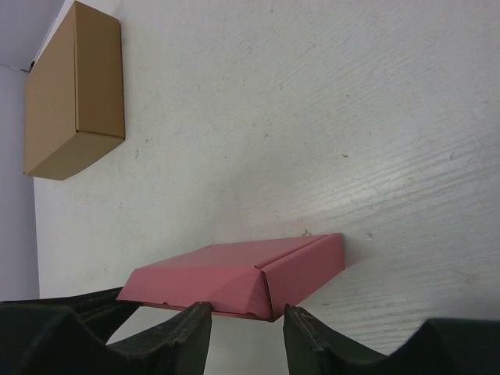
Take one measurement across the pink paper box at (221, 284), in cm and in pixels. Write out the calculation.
Actual span ≈ 14.3 cm
Opposite edges: (120, 294), (337, 274)
Span in the image = sqrt((337 - 120)^2 + (294 - 274)^2) = 218 px
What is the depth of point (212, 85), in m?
0.29
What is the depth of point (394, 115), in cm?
18.0
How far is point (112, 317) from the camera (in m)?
0.21
